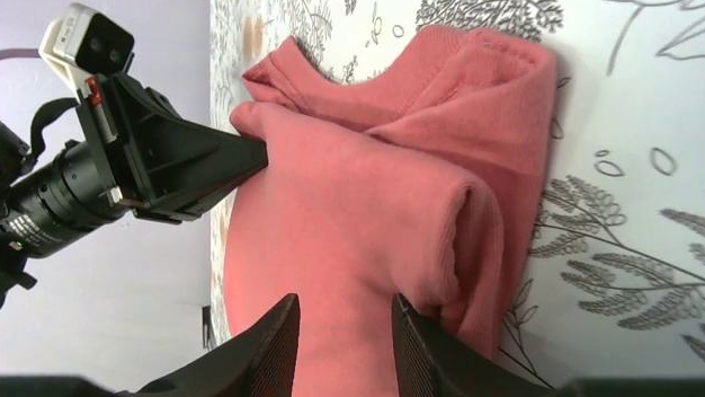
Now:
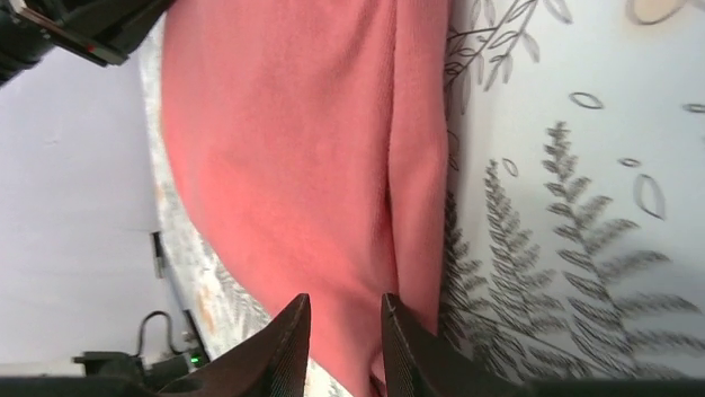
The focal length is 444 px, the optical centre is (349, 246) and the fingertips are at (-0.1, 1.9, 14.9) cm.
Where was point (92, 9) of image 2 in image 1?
[177, 195]
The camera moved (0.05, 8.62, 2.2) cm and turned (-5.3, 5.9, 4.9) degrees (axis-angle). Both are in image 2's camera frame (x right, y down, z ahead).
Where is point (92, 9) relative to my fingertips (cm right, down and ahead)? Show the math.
Match in image 1: (177, 195)
Lens distortion: small
Without the rotation = (177, 195) rotated by (5.3, -5.9, -4.9) degrees = (113, 167)
Disparity in y = 167 - 9 = 158 px
Pixels from centre = 167 - 246 = -79 px
Depth = (focal length · move down - pixels from centre · move ahead) / disparity = (444 · 8.62 - (-79) · 2.2) / 158 = (3827.28 - (-173.8)) / 158 = 4001.08 / 158 = 25.3 cm
Right of the camera ≈ -14.9 cm
Down from the camera ≈ -13.7 cm
Offset = (right, down, depth) - fingertips = (-14.9, -13.7, 25.3) - (-0.1, 1.9, 14.9) = (-14.8, -15.6, 10.4) cm
If I closed now, would that point be between the fingertips? no
